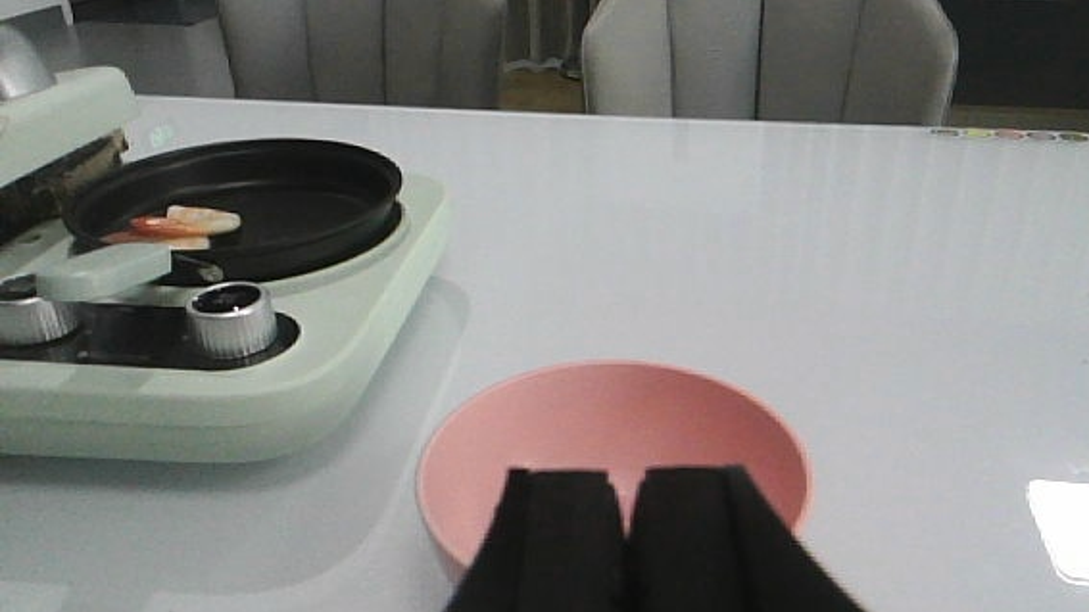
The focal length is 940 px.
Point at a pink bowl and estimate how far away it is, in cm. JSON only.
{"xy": [621, 419], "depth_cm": 38.6}
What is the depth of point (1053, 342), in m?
0.526
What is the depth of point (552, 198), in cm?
71.7
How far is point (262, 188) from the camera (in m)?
0.563
